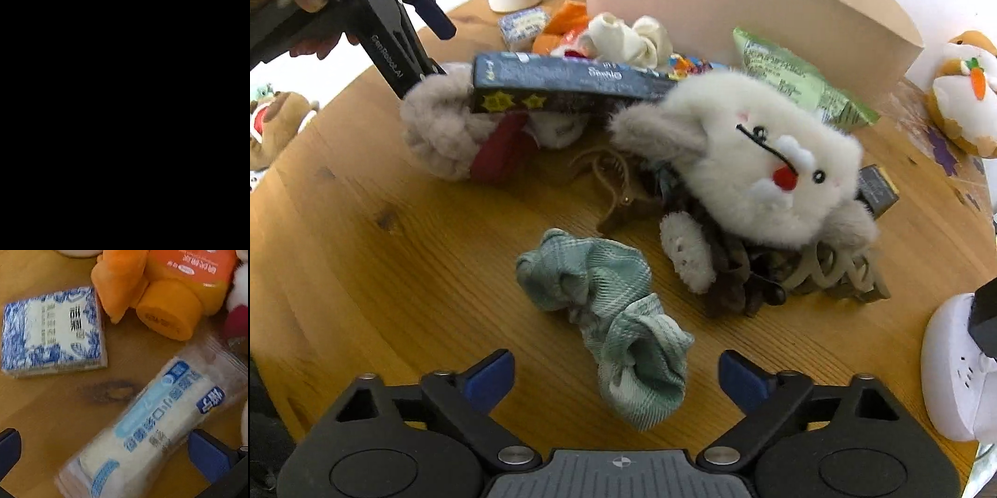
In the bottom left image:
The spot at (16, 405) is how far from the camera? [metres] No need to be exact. Approximately 0.19 m
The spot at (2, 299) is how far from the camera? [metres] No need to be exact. Approximately 0.21 m
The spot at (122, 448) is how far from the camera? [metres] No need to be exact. Approximately 0.15 m
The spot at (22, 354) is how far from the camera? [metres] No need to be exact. Approximately 0.17 m
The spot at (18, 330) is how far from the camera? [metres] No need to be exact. Approximately 0.17 m
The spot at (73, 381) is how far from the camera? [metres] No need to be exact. Approximately 0.19 m
